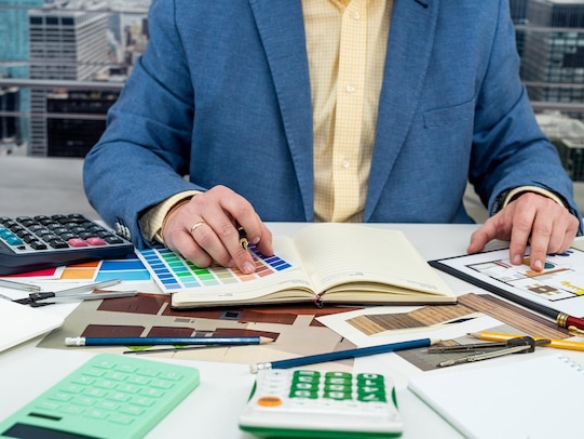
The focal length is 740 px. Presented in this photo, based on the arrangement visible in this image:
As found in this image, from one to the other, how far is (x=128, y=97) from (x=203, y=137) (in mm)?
149

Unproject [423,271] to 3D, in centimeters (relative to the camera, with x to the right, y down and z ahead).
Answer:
(16, 6, 91)

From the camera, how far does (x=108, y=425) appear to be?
0.53m

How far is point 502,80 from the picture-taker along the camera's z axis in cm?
137

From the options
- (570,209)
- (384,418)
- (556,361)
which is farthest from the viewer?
(570,209)

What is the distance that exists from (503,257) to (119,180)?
0.58 m

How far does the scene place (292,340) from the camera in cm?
72

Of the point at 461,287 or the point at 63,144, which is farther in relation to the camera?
the point at 63,144

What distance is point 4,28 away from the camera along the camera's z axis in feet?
8.94

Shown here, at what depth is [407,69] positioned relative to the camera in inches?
50.6

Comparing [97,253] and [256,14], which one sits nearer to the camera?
[97,253]

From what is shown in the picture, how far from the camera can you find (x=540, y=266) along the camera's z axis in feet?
3.11

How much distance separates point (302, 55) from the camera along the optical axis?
1.26 m

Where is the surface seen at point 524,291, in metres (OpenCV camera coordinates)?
(0.27, 0.08, 0.87)

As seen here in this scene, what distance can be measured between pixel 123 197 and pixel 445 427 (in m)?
0.67

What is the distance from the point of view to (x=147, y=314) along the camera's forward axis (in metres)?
0.78

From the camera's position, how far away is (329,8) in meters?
1.30

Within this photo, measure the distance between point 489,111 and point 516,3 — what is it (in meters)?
1.48

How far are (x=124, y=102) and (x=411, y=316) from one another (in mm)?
739

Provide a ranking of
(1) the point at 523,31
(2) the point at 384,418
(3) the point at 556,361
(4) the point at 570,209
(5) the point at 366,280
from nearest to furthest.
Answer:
(2) the point at 384,418, (3) the point at 556,361, (5) the point at 366,280, (4) the point at 570,209, (1) the point at 523,31

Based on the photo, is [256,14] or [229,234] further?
[256,14]

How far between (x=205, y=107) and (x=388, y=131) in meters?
0.32

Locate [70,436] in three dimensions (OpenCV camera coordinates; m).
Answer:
(-0.16, 0.15, 0.52)
